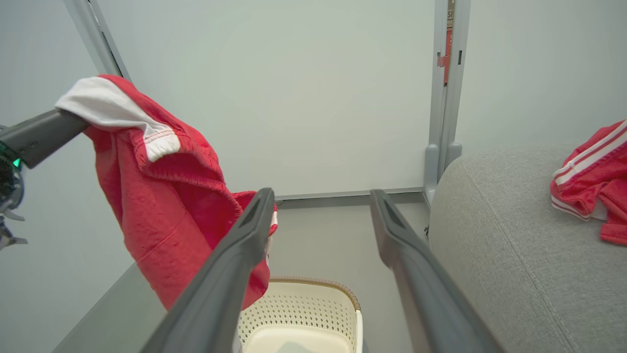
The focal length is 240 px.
**Determine whether the point at (x=508, y=221) is positioned farther from the camera than the point at (x=96, y=249). Answer yes or no.**
No.

**How far from the point at (x=460, y=206) is the point at (x=508, y=221)? A rough figure will do. Say it as you would aloud.**
Ninety-four millimetres.

**What is the depth value of the point at (x=460, y=206)? A rough figure will do. Say it as you would aloud.**
Four hundred millimetres.

